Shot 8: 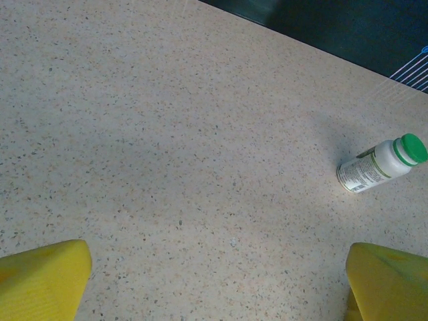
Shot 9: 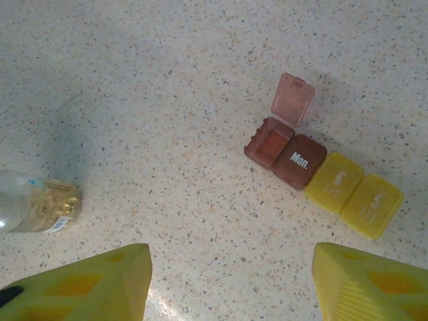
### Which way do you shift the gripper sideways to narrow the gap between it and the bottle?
left

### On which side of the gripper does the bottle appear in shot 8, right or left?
right

